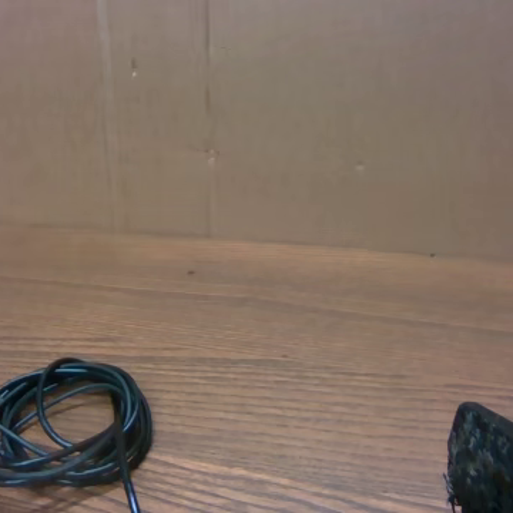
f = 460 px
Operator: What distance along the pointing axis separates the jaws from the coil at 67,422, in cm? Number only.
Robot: 18.7
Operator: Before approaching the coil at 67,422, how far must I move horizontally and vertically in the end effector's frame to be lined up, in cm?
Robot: left by 12.0; down by 18.5
